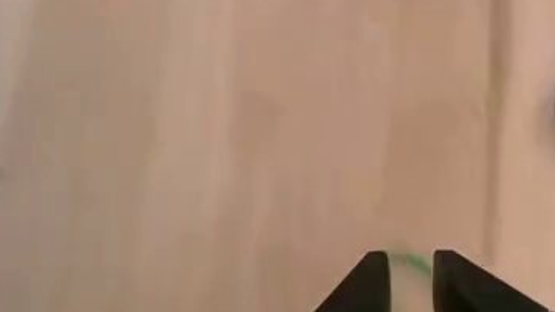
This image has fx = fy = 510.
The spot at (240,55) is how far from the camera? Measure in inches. It's about 8.1 inches away.
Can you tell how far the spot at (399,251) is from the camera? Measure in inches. About 7.8 inches.
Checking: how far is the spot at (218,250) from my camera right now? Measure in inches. About 7.5 inches from the camera.
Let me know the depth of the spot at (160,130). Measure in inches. I'd estimate 7.7 inches.
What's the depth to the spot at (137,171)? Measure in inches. Depth: 7.6 inches.
